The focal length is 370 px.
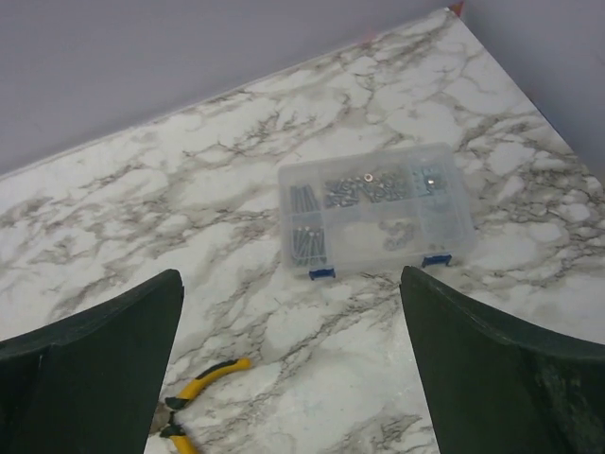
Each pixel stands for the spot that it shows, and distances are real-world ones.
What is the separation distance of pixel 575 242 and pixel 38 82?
67.7 centimetres

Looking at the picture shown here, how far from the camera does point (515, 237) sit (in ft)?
1.336

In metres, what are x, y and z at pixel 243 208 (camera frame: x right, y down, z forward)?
(-0.079, -0.026, 0.479)

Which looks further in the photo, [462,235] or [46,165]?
[46,165]

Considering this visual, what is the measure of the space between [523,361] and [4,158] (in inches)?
28.04

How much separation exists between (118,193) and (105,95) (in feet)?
0.467

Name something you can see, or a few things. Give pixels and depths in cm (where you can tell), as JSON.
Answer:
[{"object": "table", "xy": [293, 368], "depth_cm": 38.7}, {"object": "clear screw organiser box", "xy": [373, 208]}]

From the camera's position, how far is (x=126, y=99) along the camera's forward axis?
54.0cm

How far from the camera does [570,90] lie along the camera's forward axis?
1.468ft

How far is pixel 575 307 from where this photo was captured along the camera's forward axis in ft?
1.207

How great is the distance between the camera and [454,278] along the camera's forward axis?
0.399 m

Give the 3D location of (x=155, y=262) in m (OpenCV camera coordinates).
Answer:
(-0.188, 0.042, 0.466)

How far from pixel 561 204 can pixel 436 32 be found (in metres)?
0.318

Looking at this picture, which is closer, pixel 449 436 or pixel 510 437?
pixel 510 437

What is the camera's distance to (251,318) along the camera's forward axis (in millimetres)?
417

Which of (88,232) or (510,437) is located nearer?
(510,437)

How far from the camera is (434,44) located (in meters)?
0.547

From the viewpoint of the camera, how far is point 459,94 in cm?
50.2
